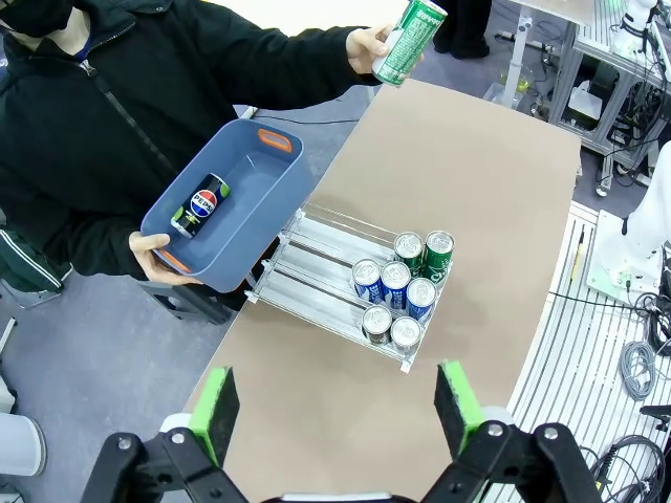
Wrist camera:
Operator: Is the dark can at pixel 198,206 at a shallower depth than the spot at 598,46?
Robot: yep
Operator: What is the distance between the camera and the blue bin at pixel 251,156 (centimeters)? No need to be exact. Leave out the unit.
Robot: 72
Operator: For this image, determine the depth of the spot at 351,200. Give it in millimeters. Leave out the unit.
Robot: 887
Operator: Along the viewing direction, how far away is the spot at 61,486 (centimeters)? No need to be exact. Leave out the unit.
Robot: 146
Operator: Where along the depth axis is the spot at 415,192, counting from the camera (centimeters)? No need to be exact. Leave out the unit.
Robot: 87
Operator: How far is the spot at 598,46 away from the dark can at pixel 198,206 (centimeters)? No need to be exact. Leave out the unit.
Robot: 173
